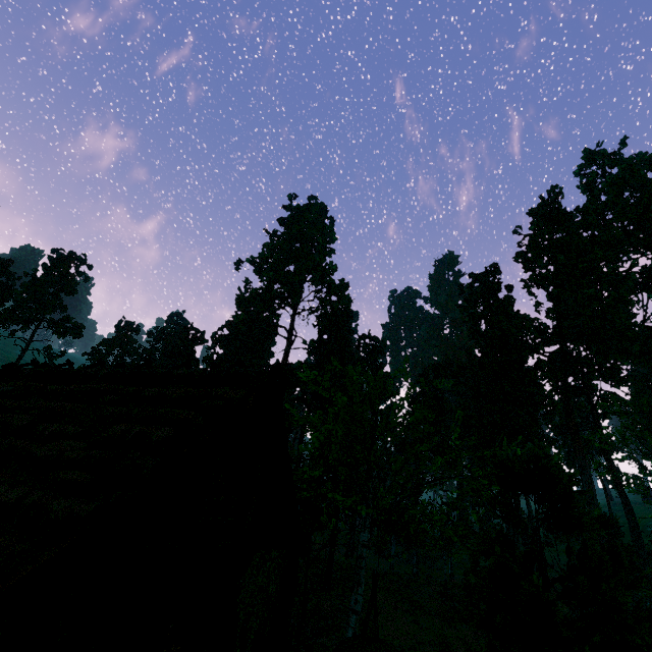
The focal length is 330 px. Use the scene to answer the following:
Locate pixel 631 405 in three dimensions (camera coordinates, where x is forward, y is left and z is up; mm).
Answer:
(31016, -29029, -7609)

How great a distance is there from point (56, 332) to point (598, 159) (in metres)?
80.1

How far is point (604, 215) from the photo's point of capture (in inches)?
1834

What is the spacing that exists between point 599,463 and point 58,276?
239 ft

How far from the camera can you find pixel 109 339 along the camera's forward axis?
55.5 meters

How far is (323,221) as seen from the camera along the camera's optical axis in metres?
54.0

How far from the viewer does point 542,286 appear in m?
37.0

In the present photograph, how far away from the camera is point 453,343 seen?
71.4 metres

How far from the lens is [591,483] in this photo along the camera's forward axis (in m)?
28.9

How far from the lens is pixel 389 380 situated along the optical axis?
12742 millimetres

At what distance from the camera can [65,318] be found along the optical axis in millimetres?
49531

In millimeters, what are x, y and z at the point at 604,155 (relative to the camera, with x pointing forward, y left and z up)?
(44156, -37740, 23113)

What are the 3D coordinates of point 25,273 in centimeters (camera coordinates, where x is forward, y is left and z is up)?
(4912, 4521, 791)

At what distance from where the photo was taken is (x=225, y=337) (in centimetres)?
5409
